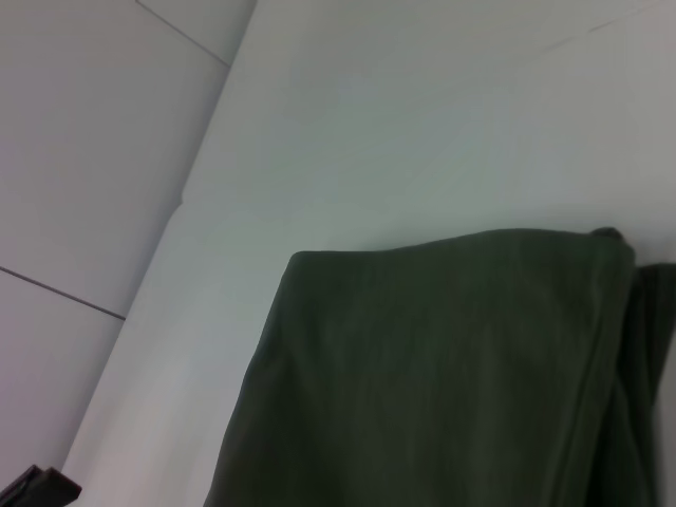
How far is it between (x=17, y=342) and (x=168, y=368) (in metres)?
0.23

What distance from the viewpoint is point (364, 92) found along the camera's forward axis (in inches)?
21.57

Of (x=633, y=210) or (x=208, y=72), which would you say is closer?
(x=633, y=210)

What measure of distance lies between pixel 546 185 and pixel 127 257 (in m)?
0.61

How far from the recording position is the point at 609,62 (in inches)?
13.35

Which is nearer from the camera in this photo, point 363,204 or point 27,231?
point 363,204

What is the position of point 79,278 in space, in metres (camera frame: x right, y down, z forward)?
(-0.319, 0.027, 0.777)

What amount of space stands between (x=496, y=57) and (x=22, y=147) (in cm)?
57.3

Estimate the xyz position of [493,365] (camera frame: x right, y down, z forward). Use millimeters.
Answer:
(61, 45, 260)

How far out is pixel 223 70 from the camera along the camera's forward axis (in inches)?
35.97

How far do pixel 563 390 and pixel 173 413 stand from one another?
1.368 ft

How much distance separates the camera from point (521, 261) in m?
0.27

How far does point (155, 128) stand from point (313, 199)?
1.304 ft

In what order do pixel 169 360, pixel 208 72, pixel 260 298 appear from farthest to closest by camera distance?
pixel 208 72
pixel 169 360
pixel 260 298

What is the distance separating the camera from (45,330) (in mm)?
751

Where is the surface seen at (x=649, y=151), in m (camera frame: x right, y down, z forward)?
(0.139, -0.048, 0.295)

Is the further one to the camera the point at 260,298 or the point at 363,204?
the point at 260,298

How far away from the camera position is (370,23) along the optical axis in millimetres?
598

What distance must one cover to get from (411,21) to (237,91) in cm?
35.5

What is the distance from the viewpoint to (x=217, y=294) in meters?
0.61

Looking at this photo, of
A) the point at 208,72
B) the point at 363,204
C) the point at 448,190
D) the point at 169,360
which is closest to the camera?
the point at 448,190

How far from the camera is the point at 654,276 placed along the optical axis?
0.845ft

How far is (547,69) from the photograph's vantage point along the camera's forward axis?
37.5 cm
